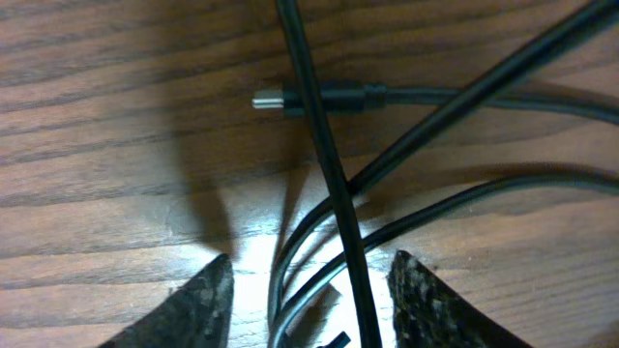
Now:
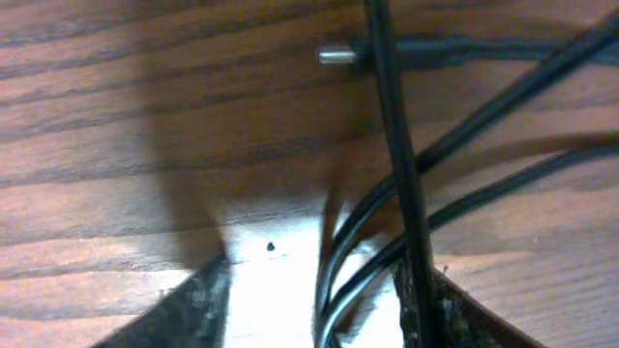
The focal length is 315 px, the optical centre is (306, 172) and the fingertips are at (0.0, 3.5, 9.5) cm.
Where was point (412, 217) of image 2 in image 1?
[347, 233]
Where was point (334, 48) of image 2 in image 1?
[267, 94]
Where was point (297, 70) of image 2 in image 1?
[240, 109]
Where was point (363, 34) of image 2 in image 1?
[294, 80]
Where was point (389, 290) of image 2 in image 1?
[336, 303]
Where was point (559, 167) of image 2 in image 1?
[484, 194]
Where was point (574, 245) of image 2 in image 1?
[506, 263]
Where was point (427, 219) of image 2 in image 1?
[363, 237]
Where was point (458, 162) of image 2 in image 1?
[393, 189]
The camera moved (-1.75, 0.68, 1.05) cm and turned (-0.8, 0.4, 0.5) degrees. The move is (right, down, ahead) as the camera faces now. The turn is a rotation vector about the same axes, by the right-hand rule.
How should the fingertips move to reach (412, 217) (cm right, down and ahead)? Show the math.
Match in image 1: (347, 233)
Lens distortion: small
With the camera's turn undone = (347, 233) rotated by (0.8, -0.4, -0.5) degrees = (345, 228)
Parallax in x = 345 − 412 = -67 px
Pixels from centre = 345 − 306 = 39 px
Depth = (focal length × move right − pixels from centre × move ahead) ÷ parallax = (315 × (-1.75) − 39 × 1.05) ÷ (-67) = (-551.25 − 40.95) ÷ (-67) = -592.2 ÷ (-67) = 8.8 cm
Right of the camera = (x − centre x) × depth ÷ focal length = (412 − 306) × 8.8 ÷ 315 = 3.0 cm
Down from the camera = (y − centre y) × depth ÷ focal length = (217 − 172) × 8.8 ÷ 315 = 1.3 cm
From the fingertips = (right, down, depth) − fingertips = (3.0, 1.3, 8.8) − (0.0, 3.5, 9.5) = (3.0, -2.2, -0.7) cm
Would closing now pinch that exact spot? no
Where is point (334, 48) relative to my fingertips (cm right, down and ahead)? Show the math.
Match in image 1: (267, 94)
Lens distortion: small
With the camera's turn undone = (267, 94) rotated by (0.8, -0.4, -0.5) degrees = (264, 90)
Parallax in x = 264 − 334 = -70 px
Pixels from centre = 264 − 306 = -42 px
Depth = (focal length × move right − pixels from centre × move ahead) ÷ parallax = (315 × (-1.75) − (-42) × 1.05) ÷ (-70) = (-551.25 − (-44.1)) ÷ (-70) = -507.15 ÷ (-70) = 7.2 cm
Right of the camera = (x − centre x) × depth ÷ focal length = (334 − 306) × 7.2 ÷ 315 = 0.6 cm
Down from the camera = (y − centre y) × depth ÷ focal length = (48 − 172) × 7.2 ÷ 315 = -2.8 cm
From the fingertips = (right, down, depth) − fingertips = (0.6, -2.8, 7.2) − (0.0, 3.5, 9.5) = (0.6, -6.3, -2.3) cm
Would closing now pinch that exact spot? no
